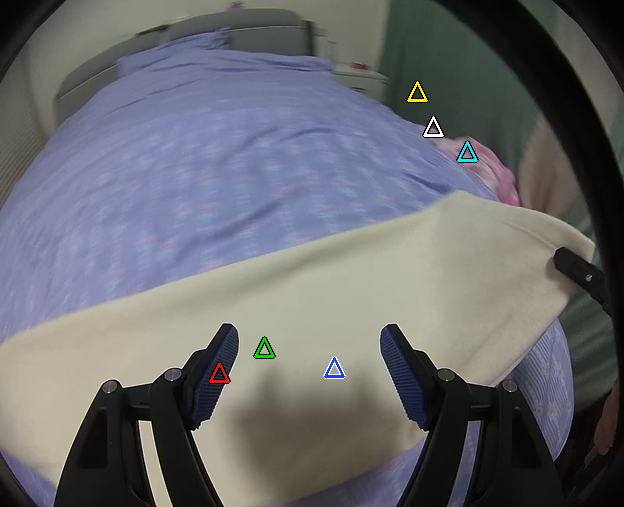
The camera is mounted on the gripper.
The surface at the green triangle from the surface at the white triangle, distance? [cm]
146.5 centimetres.
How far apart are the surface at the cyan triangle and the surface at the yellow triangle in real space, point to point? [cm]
68.9 centimetres.
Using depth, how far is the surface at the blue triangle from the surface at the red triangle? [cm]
15.1 centimetres.
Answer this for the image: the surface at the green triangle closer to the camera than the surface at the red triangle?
No.
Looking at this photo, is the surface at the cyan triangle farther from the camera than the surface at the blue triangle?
Yes.
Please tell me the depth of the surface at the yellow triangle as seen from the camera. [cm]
110.3 centimetres.
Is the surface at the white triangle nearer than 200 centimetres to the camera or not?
Yes.
